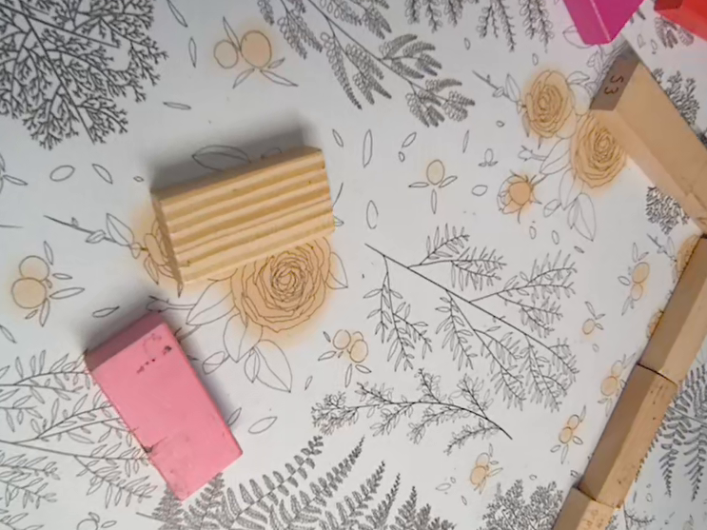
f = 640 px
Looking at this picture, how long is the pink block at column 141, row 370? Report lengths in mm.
61
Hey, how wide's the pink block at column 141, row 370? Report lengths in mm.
28
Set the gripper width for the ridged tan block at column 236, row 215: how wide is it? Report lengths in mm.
29
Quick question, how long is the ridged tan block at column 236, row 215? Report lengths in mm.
60
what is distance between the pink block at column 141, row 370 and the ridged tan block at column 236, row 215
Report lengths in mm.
58
